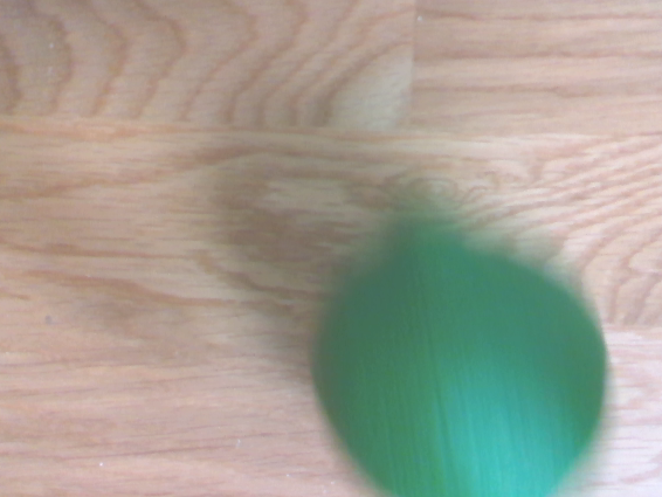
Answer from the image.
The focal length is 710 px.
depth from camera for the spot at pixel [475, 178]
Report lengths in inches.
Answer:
About 7.4 in
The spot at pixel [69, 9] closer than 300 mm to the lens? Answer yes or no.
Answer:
Yes
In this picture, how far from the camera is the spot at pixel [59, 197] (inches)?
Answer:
About 7.7 in
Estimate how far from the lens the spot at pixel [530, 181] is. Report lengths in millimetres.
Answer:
About 187 mm
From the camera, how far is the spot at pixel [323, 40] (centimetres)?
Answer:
About 18.9 cm
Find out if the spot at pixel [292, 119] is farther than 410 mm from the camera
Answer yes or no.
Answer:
No
